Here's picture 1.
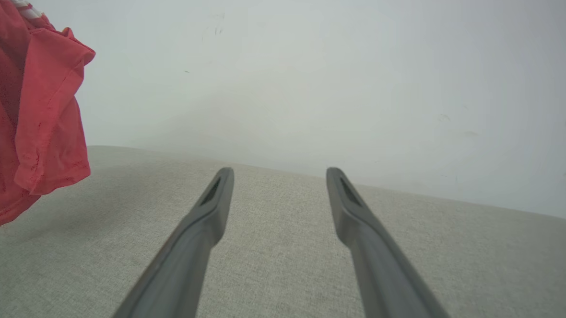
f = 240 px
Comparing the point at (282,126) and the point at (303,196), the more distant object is the point at (282,126).
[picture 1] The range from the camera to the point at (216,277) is 22 cm.
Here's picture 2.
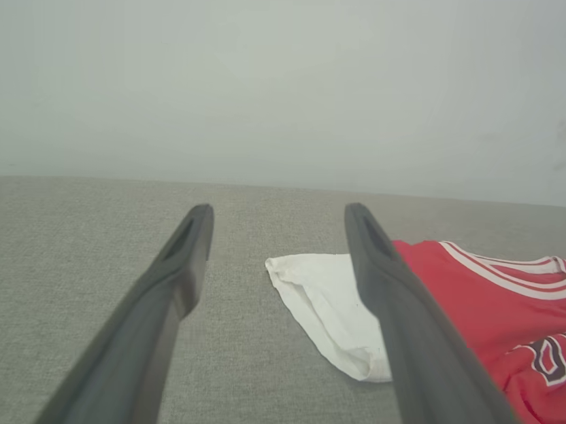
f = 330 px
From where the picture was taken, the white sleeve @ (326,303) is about 28 cm away.
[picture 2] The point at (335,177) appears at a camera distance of 66 cm.
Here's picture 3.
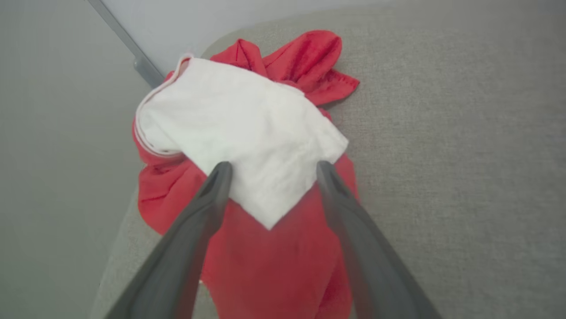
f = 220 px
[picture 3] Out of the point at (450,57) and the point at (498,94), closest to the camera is the point at (498,94).
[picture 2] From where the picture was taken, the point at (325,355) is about 24 cm away.
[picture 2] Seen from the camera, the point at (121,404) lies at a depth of 6 cm.
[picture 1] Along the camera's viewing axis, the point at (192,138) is 67 cm out.
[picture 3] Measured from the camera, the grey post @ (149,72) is 59 cm away.
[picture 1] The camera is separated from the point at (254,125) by 59 cm.
